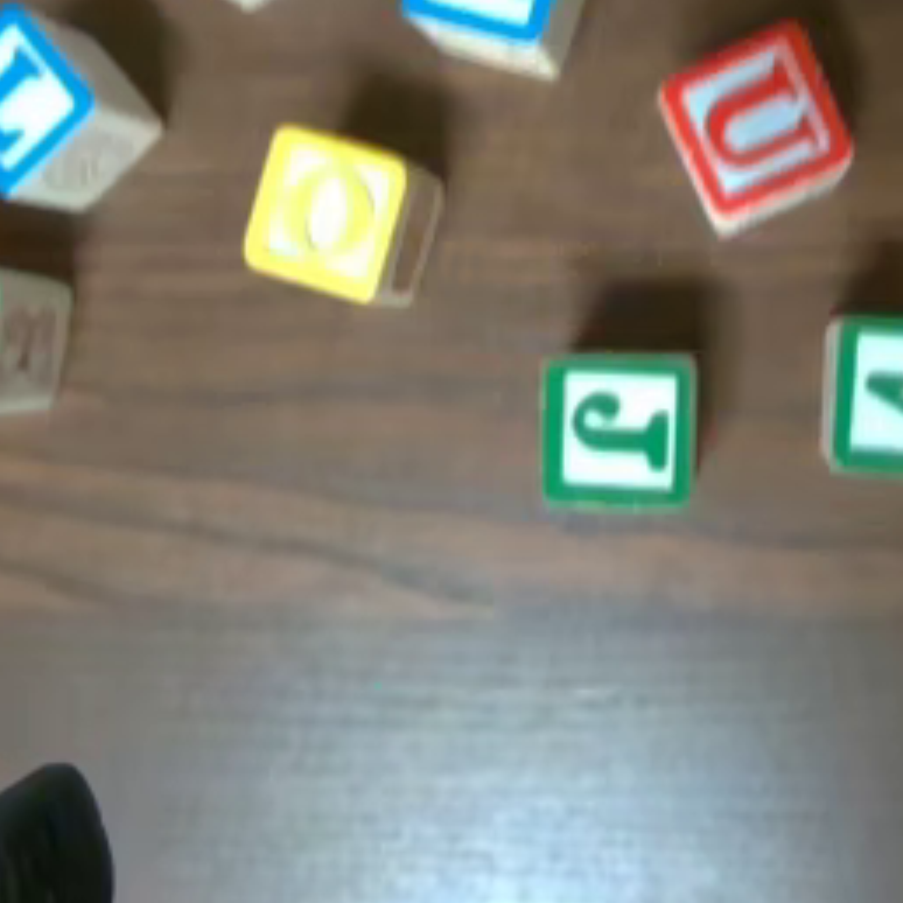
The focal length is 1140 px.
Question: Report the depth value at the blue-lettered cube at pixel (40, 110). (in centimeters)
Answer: around 24.2 cm

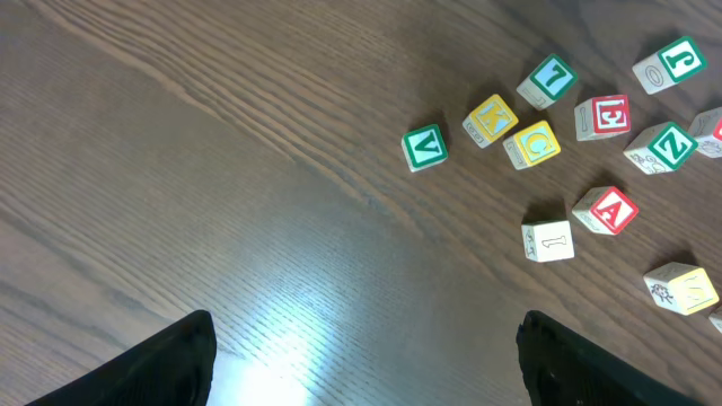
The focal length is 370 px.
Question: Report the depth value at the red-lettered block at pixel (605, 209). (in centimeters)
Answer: around 29.3 cm

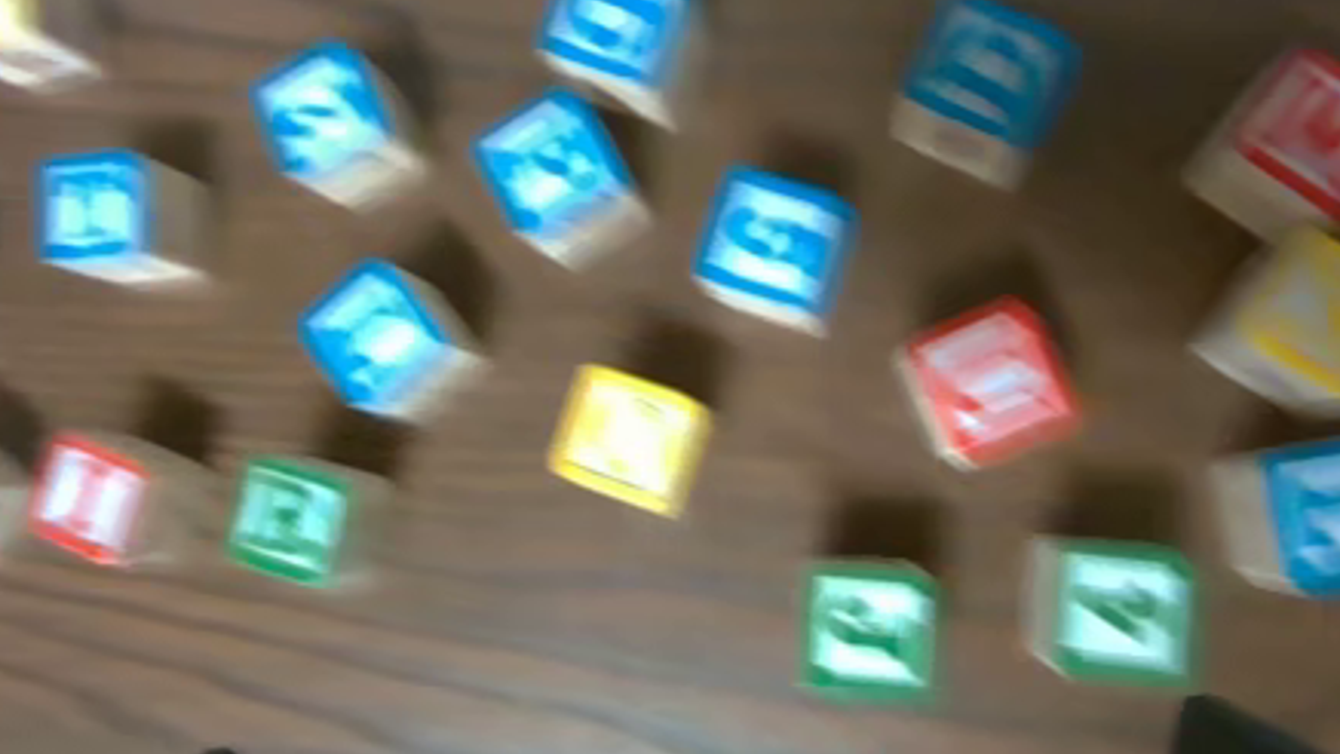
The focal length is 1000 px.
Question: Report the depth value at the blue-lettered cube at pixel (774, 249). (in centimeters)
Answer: around 24.8 cm

